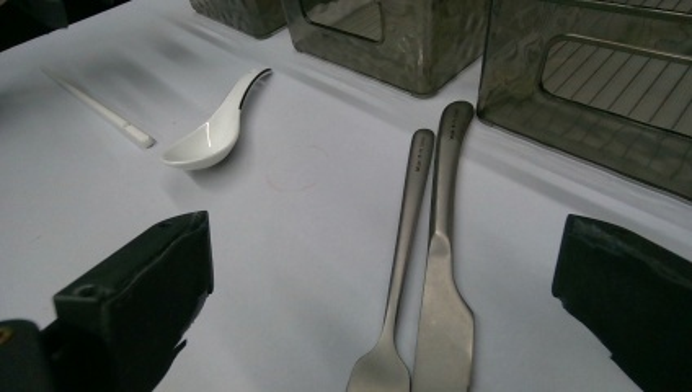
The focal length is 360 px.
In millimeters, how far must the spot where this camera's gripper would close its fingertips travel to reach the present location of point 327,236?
72

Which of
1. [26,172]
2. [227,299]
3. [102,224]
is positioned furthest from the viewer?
[26,172]

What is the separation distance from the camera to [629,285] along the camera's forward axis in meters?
0.07

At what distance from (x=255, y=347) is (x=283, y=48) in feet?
0.87

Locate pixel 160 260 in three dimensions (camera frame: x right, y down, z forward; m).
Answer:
(-0.034, 0.012, 0.065)

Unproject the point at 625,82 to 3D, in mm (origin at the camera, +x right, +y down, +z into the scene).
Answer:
(171, -69, 215)

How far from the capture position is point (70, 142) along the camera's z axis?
0.922 feet

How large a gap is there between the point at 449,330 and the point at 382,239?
0.171ft

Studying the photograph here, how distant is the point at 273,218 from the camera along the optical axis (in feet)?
0.64

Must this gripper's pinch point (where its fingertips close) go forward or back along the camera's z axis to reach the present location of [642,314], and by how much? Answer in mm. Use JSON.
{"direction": "back", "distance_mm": 46}

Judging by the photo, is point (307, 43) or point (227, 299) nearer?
point (227, 299)

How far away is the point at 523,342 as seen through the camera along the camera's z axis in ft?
0.44

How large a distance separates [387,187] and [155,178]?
153 millimetres

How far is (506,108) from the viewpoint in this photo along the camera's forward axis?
0.20 metres

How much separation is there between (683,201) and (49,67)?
547 millimetres

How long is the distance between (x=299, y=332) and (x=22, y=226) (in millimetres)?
206

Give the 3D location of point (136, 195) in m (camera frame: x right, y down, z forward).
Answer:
(-0.134, 0.000, 0.226)

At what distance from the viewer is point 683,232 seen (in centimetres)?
15.0

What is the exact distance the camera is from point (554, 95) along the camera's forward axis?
6.83 inches

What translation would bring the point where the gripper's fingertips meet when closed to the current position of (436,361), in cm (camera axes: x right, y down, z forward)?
(2.5, 5.6, 2.1)

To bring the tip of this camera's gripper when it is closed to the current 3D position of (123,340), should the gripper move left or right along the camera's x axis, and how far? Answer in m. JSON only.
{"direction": "left", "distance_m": 0.044}

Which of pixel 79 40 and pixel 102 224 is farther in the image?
pixel 79 40

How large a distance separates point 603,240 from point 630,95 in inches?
7.46

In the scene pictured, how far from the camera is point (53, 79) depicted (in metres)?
0.37

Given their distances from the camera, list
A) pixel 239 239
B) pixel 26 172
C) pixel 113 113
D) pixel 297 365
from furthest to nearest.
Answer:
pixel 113 113, pixel 26 172, pixel 239 239, pixel 297 365

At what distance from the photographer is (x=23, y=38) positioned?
0.46 metres

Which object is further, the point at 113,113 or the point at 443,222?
the point at 113,113
